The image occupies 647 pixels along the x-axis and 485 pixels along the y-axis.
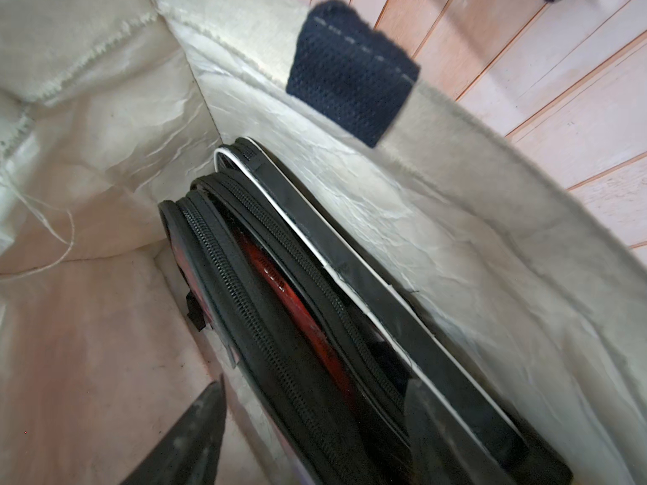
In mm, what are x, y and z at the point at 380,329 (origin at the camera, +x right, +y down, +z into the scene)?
(31, 43, 152)

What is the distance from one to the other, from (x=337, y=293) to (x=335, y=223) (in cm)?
4.3

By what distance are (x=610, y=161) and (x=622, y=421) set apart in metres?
0.232

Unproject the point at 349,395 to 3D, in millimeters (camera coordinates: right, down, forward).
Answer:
(13, 72, 145)

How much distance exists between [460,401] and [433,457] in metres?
0.079

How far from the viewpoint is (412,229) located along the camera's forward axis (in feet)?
0.464

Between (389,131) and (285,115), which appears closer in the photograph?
(389,131)

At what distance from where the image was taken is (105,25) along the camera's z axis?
0.091 metres

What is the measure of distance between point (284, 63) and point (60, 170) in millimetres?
99

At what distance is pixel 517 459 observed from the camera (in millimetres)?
139

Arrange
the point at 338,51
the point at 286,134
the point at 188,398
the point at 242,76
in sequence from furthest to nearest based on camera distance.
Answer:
the point at 188,398, the point at 286,134, the point at 242,76, the point at 338,51

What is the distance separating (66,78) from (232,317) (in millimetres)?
103

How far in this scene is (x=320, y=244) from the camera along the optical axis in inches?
6.29

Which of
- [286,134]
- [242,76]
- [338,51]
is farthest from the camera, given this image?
[286,134]

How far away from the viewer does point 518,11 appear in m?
0.223

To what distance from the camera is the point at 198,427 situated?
0.225 feet

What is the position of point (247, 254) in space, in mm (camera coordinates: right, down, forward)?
(-42, 6, 158)

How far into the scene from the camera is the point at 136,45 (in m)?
0.100

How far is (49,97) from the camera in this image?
0.309 feet

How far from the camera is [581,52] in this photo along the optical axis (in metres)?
0.214

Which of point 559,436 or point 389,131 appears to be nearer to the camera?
point 389,131

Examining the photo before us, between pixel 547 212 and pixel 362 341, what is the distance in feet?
0.321

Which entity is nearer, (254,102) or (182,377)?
(254,102)
